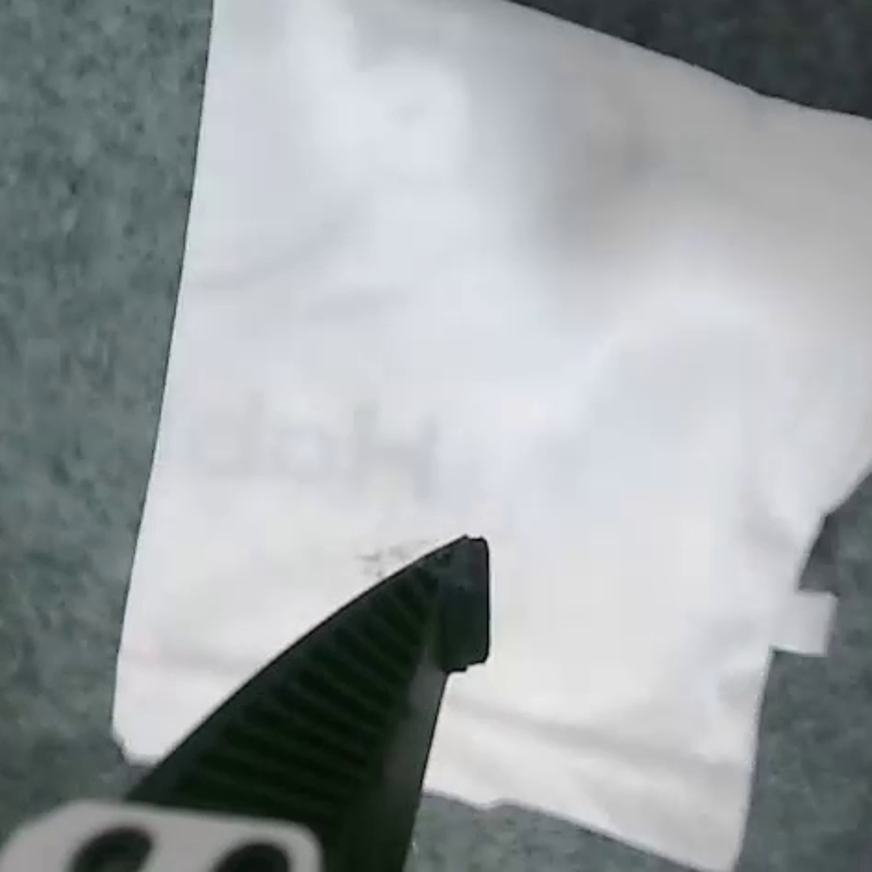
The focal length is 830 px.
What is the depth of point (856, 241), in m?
0.173
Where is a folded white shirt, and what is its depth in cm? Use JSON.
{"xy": [550, 337], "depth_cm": 18.5}
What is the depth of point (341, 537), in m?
0.205
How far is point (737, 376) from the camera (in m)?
0.184
